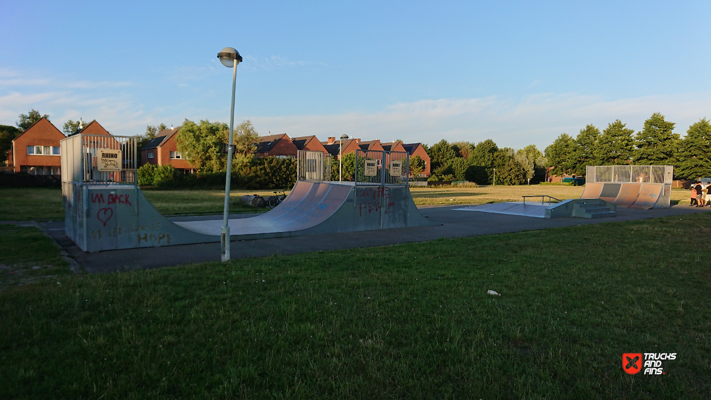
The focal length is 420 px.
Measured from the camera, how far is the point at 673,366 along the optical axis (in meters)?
3.72

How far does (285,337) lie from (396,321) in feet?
4.18

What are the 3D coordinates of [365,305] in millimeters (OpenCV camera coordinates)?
(123, 1311, 5238)

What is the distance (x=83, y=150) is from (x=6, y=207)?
1294 centimetres

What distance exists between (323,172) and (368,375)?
14.3 m

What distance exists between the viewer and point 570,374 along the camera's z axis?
356 centimetres

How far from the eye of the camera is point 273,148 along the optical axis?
211 feet

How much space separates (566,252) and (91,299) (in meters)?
8.99

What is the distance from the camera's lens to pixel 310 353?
3.88 m

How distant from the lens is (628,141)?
2530 inches

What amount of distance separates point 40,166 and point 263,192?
95.3 ft

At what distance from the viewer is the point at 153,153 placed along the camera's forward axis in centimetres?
5775

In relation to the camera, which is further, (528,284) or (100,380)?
(528,284)

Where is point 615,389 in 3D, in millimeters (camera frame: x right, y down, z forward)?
(2058, 1498, 3344)

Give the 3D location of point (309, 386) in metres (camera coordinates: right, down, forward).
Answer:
(-0.36, 1.46, 3.32)

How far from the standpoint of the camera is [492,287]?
6.21 metres

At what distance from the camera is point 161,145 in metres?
55.2

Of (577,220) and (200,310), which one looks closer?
(200,310)

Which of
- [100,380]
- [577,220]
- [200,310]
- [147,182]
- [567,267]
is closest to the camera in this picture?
[100,380]

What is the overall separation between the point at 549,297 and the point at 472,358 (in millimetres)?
2460

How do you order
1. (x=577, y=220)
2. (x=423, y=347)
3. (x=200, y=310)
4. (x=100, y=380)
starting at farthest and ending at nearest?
(x=577, y=220), (x=200, y=310), (x=423, y=347), (x=100, y=380)

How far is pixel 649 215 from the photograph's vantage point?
64.7 feet

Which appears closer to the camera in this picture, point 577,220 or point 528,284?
point 528,284
